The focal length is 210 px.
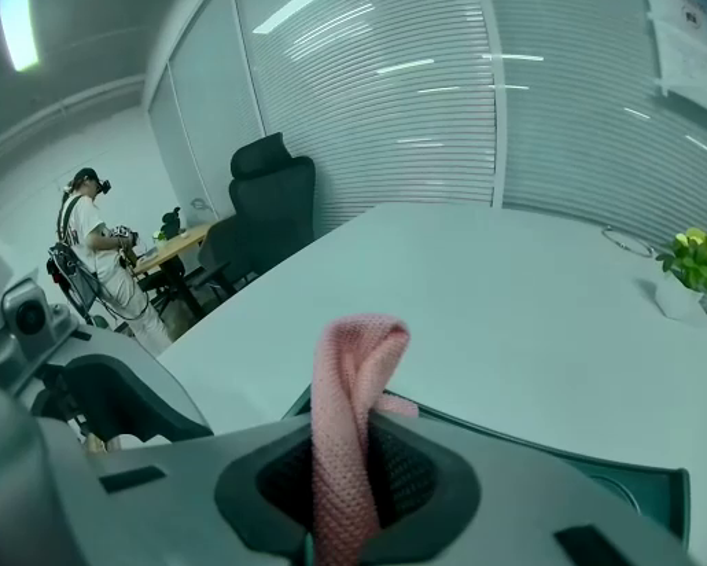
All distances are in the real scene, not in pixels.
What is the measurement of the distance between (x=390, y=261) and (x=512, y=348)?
0.819 feet

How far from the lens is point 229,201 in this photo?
145.9 centimetres

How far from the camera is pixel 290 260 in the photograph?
0.485m

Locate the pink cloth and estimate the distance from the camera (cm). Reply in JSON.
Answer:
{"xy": [357, 352], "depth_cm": 9.6}

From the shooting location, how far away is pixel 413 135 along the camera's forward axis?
2.058 ft

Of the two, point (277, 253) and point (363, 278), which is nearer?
point (363, 278)

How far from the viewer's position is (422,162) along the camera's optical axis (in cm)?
66.8

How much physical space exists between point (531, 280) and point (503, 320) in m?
0.119

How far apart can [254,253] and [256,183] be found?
366 millimetres

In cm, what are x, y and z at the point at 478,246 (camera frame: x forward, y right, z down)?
(37.6, 24.8, -7.6)

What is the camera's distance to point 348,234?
22.13 inches

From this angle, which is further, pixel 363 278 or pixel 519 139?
pixel 519 139

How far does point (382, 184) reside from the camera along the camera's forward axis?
79.4cm

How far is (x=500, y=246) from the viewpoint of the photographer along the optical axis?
0.364m

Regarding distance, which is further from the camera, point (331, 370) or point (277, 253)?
point (277, 253)

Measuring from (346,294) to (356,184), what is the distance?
693 mm

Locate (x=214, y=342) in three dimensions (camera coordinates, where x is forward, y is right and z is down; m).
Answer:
(0.274, -0.212, 0.087)

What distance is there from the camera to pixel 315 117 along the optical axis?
76.0cm
